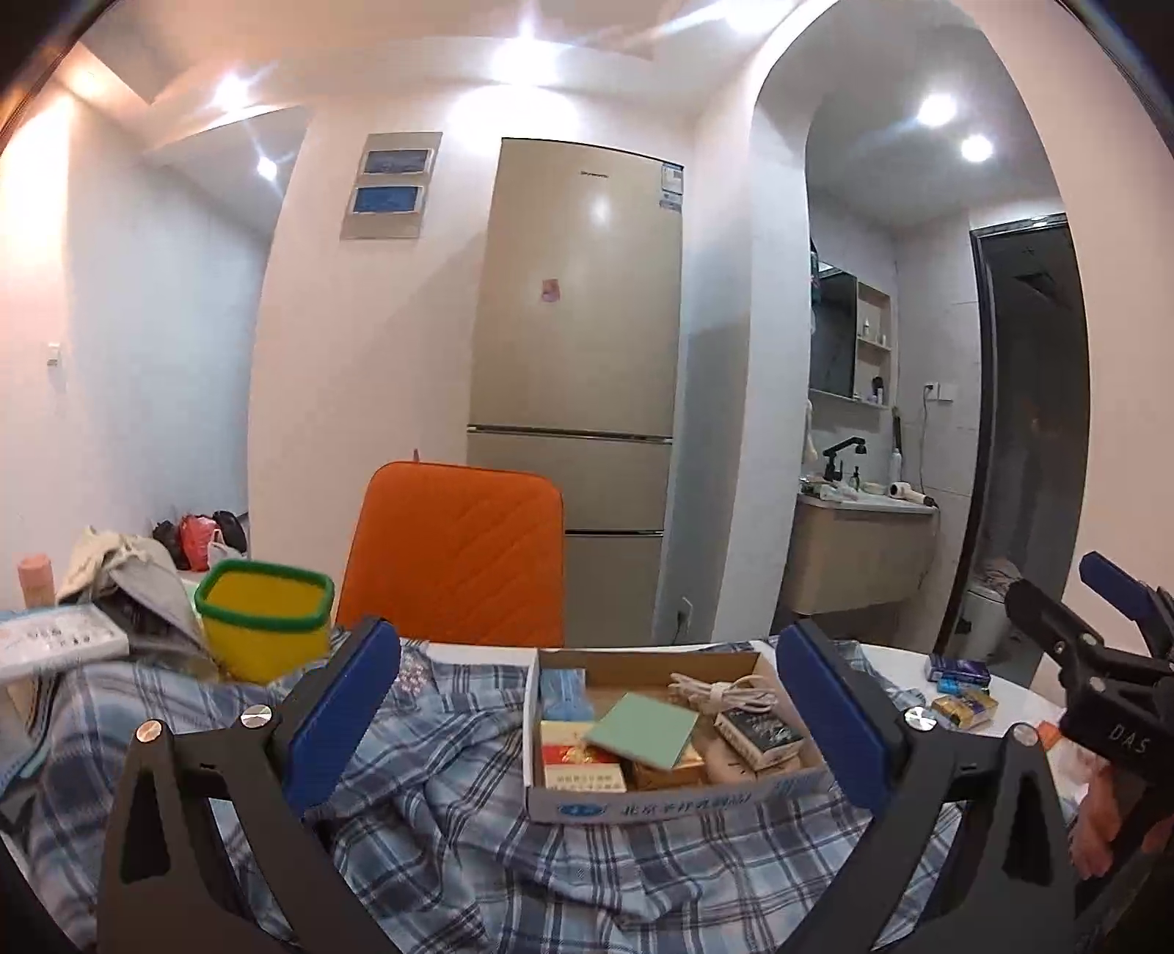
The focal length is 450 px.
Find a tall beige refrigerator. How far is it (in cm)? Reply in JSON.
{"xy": [577, 329], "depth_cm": 104.8}
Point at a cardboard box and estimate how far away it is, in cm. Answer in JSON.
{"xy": [613, 671], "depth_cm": 41.6}
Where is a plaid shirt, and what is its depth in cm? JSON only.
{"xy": [434, 842], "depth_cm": 19.1}
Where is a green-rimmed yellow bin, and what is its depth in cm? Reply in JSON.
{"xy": [266, 617], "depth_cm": 29.8}
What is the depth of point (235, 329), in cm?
237.1
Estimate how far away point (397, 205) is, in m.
1.32
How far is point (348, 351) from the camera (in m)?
1.39
